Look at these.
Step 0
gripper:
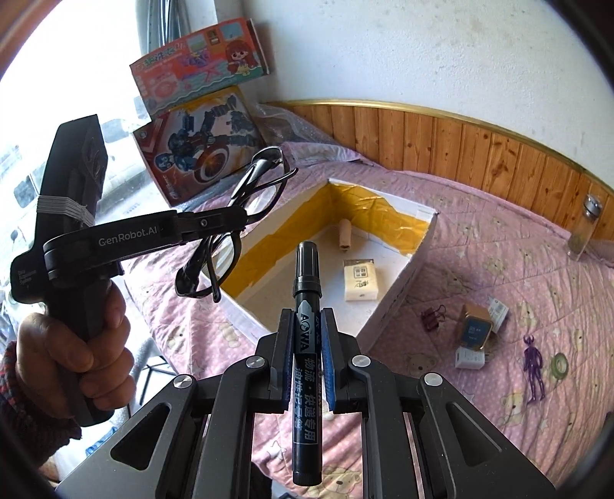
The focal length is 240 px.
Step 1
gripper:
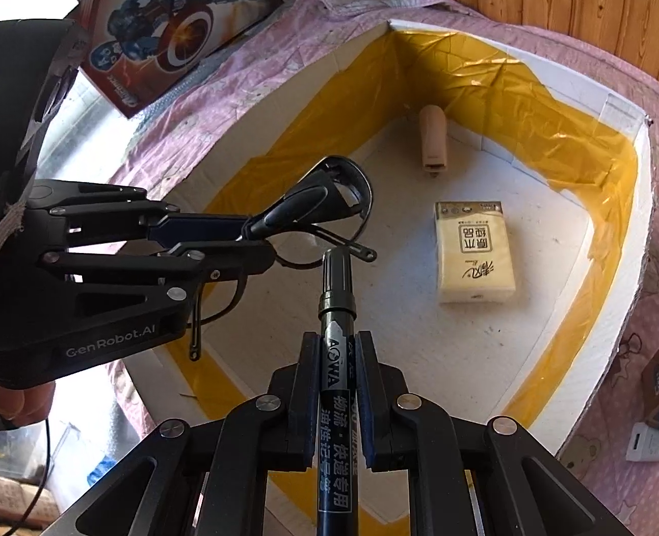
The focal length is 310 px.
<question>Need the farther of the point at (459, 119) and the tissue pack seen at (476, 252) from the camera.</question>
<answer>The point at (459, 119).</answer>
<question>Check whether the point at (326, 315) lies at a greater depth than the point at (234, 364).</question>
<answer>No.</answer>
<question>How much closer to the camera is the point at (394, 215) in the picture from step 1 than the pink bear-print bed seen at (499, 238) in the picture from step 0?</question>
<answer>16.8 centimetres.</answer>
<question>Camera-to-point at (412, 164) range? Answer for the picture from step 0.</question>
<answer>67.5 centimetres.</answer>
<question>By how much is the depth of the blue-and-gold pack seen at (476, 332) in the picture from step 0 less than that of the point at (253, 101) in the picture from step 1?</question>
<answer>16.2 centimetres.</answer>
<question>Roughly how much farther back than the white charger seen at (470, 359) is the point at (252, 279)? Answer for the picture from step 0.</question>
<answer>15.5 centimetres.</answer>
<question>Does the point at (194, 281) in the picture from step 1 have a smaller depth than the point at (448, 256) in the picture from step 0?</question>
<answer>Yes.</answer>
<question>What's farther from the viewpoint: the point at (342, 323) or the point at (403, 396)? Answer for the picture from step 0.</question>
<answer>The point at (342, 323).</answer>
